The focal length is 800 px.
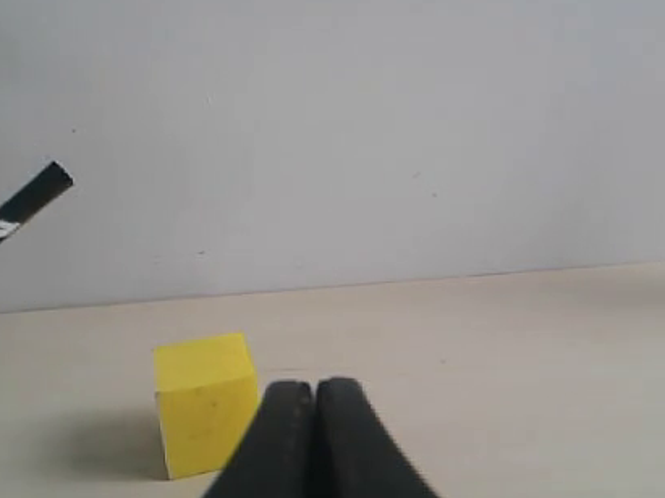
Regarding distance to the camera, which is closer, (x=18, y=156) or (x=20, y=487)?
(x=20, y=487)

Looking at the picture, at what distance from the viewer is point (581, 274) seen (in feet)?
2.345

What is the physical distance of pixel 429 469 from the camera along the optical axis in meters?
0.429

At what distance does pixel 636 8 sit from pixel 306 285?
14.24 inches

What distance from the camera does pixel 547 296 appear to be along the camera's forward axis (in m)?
0.669

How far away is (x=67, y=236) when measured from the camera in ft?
2.233

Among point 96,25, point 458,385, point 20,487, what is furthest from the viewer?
point 96,25

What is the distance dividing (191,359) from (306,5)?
1.053 feet

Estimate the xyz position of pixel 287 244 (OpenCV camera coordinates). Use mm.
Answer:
(-40, -4, 704)

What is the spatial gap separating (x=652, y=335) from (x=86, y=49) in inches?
19.00

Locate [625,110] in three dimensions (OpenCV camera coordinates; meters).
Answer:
(0.250, -0.119, 0.691)

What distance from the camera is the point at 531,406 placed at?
504 millimetres

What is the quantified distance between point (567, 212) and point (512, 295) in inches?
3.94

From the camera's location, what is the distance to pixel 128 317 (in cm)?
67.3

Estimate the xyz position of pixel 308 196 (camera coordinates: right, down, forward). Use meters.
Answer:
(-0.021, -0.046, 0.690)

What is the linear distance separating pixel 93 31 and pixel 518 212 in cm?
39.2

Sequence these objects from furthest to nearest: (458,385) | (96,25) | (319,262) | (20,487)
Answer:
(319,262) → (96,25) → (458,385) → (20,487)

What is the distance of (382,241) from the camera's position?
27.97 inches

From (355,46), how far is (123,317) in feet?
0.981

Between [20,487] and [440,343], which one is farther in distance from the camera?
[440,343]

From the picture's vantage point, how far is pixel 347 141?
2.221ft

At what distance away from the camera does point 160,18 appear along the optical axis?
24.68 inches
